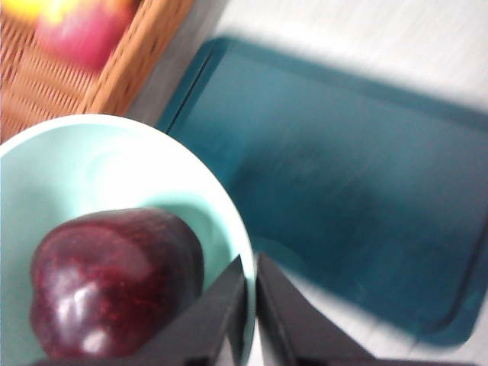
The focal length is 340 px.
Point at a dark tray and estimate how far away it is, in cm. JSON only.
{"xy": [353, 175], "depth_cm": 24.9}
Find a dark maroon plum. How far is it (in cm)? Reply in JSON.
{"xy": [116, 274], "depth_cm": 10.6}
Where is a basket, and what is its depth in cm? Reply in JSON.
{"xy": [43, 88], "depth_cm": 32.8}
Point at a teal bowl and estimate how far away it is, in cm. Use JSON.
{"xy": [72, 167], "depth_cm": 13.7}
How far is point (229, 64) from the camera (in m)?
0.298
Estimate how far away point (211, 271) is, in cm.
14.4
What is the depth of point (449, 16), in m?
0.266
